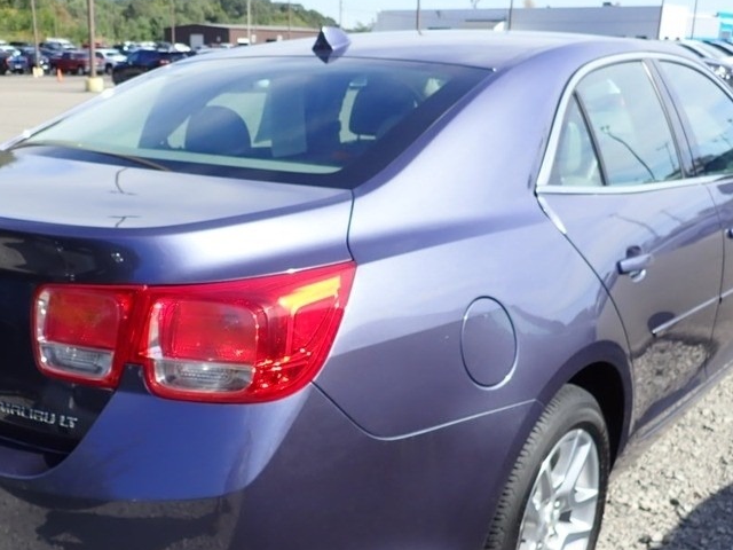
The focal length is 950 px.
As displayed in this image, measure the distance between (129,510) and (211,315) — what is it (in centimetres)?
40

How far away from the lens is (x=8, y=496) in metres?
1.87

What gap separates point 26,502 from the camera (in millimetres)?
1849

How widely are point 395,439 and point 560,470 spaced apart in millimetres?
798

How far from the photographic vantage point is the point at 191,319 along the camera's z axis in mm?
1820

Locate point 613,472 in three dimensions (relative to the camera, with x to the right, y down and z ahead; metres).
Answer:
(0.78, 0.63, 3.04)

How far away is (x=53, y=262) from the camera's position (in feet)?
6.14

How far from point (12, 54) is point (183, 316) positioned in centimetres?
5501

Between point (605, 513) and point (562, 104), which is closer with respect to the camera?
point (562, 104)

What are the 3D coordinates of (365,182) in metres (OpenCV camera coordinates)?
(0.00, -0.21, 2.21)

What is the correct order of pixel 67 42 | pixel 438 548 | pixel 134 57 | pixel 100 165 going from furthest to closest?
1. pixel 67 42
2. pixel 134 57
3. pixel 100 165
4. pixel 438 548

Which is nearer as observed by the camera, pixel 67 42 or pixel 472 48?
pixel 472 48

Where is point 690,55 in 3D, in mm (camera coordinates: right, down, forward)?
(1275, -865, 3890)

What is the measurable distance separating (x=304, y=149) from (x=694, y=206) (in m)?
1.51

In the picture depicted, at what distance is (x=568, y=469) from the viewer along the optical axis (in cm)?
266

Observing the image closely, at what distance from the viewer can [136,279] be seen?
71.0 inches

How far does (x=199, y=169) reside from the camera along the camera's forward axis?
2487 millimetres

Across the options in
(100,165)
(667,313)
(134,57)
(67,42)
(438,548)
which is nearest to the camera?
(438,548)

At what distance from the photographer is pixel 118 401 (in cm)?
181

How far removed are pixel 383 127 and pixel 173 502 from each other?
1202mm

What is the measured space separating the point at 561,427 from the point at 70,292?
129 centimetres

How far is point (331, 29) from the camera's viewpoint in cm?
333
